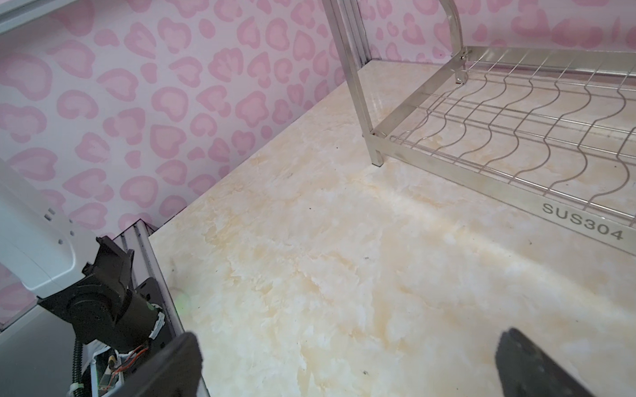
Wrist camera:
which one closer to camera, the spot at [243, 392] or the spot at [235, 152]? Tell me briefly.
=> The spot at [243, 392] is closest.
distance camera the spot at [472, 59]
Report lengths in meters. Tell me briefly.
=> The depth is 0.553 meters.
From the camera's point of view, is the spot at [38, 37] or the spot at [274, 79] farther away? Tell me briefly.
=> I think the spot at [274, 79].
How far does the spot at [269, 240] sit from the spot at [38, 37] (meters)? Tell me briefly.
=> Straight line: 0.505 meters.
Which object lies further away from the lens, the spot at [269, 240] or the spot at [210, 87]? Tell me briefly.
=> Looks like the spot at [210, 87].
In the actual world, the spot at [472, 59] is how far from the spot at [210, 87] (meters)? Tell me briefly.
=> Approximately 0.577 meters.
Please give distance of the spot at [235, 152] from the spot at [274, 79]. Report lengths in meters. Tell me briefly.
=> They're about 0.208 meters apart.
